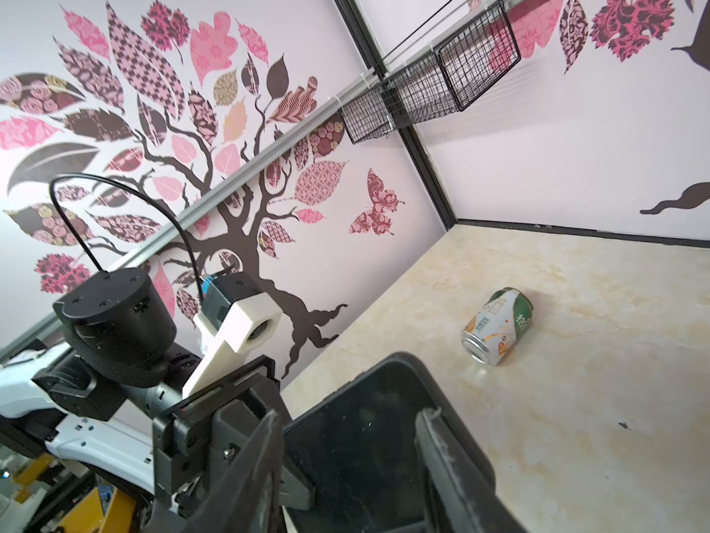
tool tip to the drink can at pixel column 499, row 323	43.5 centimeters
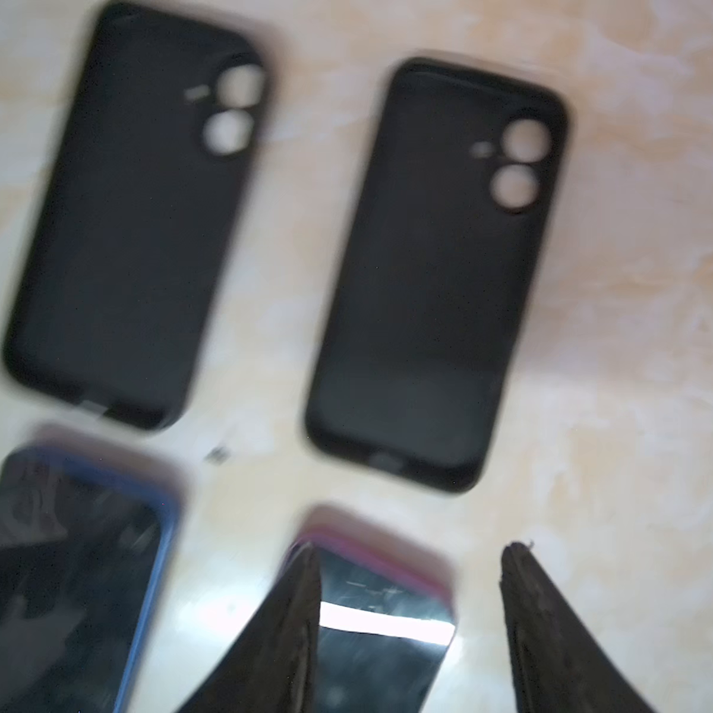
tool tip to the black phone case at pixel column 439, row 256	10.3 centimeters
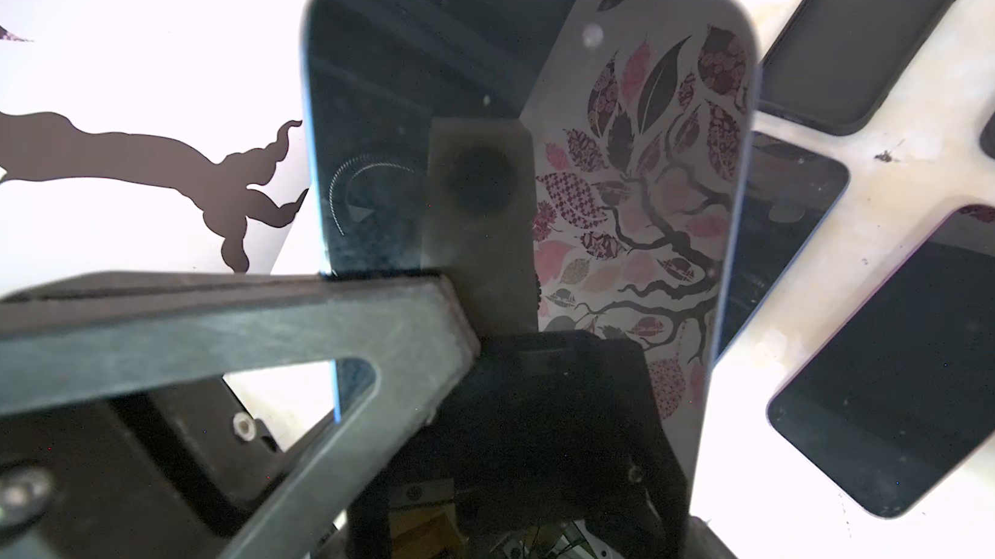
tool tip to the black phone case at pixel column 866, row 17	34.5 centimeters
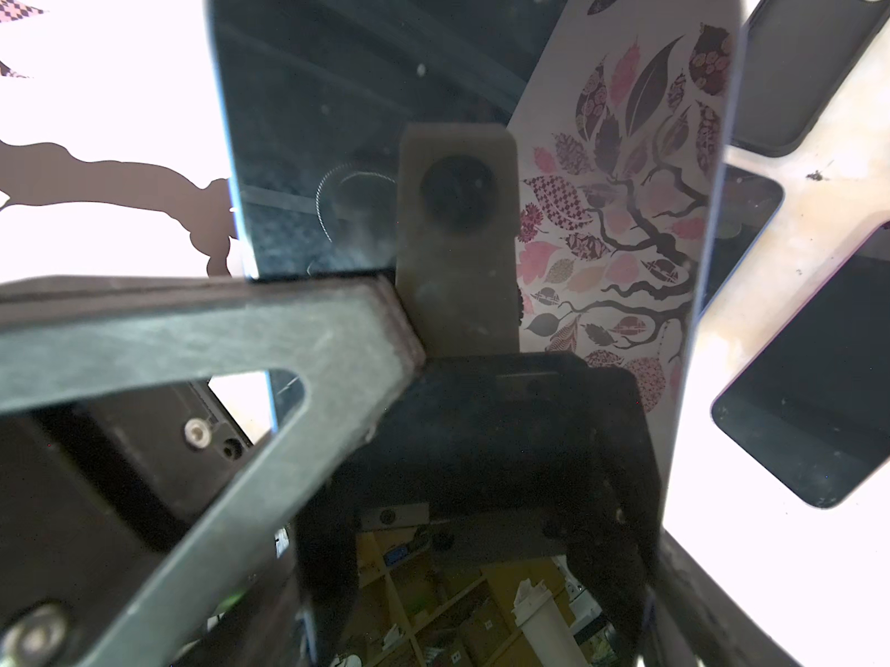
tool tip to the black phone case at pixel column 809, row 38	35.2 centimeters
